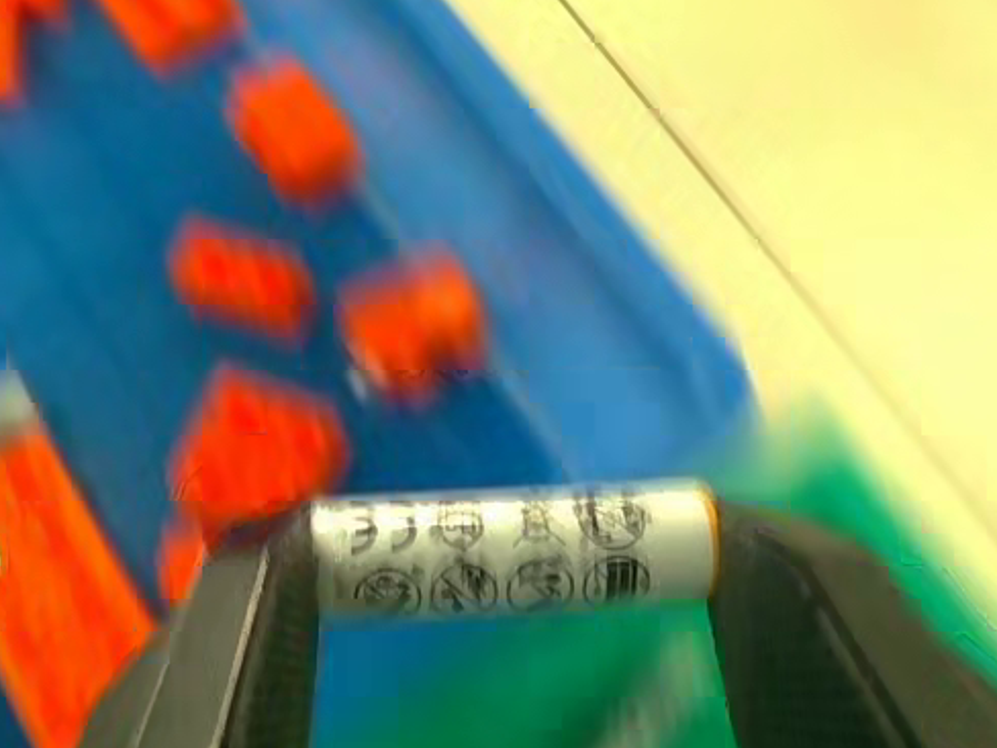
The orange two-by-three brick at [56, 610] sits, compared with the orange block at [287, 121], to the left in the photo.
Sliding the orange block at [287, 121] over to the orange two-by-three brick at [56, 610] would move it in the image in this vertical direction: down.
